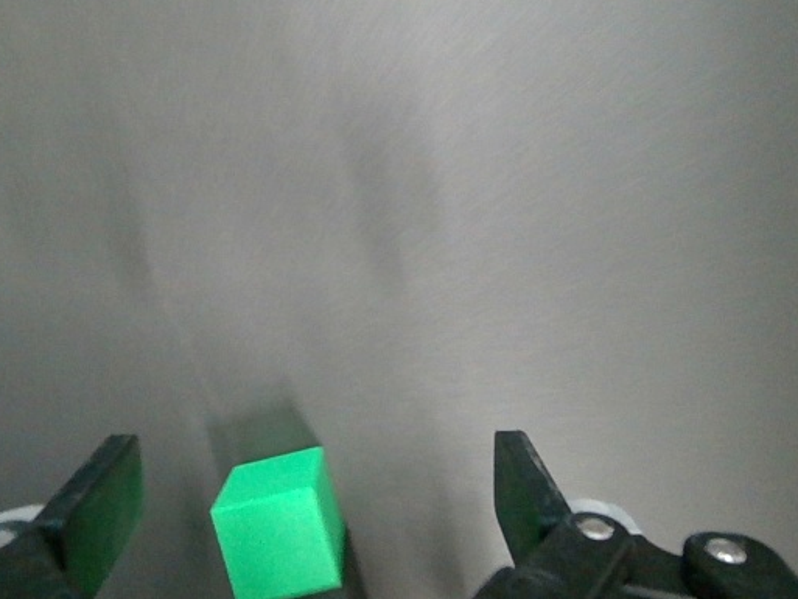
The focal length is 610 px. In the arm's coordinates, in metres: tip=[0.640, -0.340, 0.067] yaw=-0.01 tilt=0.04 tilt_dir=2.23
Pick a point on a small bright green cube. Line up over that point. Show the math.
Small bright green cube: at (276, 511)
Spot straight below the gripper: (337, 393)
Offset right in the image: about -0.017 m
Offset up in the image: about -0.023 m
Image right, in the arm's axes = (cos(yaw), sin(yaw)) = (cos(-0.01), sin(-0.01)) = (1.000, -0.010)
Image up, in the arm's axes = (-sin(yaw), cos(yaw)) = (0.010, 1.000)
Move = offset right * image right + offset up * image up = -0.017 * (1.000, -0.010) + (-0.023) * (0.010, 1.000) = (-0.017, -0.023) m
New position = tip + move = (0.640, -0.340) + (-0.017, -0.023) = (0.623, -0.363) m
Length of the move = sqrt((-0.017)^2 + (-0.023)^2) = 0.029 m
Lined up before the move (within 0.02 m)? 0.029 >= 0.02, so no
